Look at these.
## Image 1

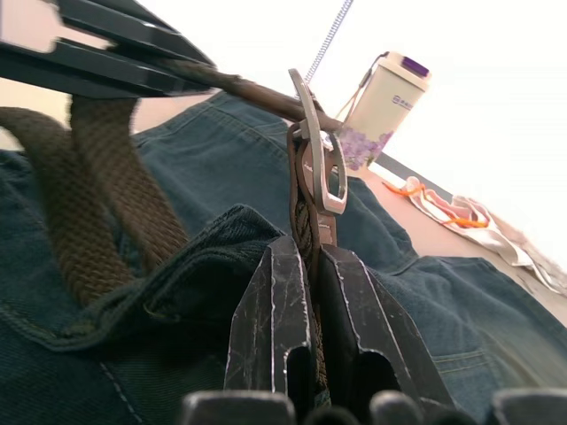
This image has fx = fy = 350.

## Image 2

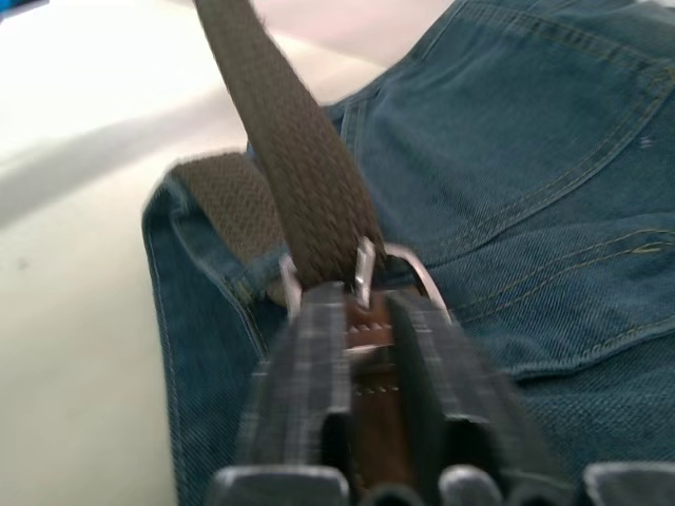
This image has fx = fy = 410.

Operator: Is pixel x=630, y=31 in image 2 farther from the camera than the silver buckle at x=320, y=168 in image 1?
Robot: Yes
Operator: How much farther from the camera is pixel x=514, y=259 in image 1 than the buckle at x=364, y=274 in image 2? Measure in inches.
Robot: 18.1 inches
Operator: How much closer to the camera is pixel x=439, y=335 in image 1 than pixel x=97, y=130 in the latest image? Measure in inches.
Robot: 1.9 inches
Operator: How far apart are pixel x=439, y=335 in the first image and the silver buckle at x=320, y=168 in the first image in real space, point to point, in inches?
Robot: Roughly 7.9 inches
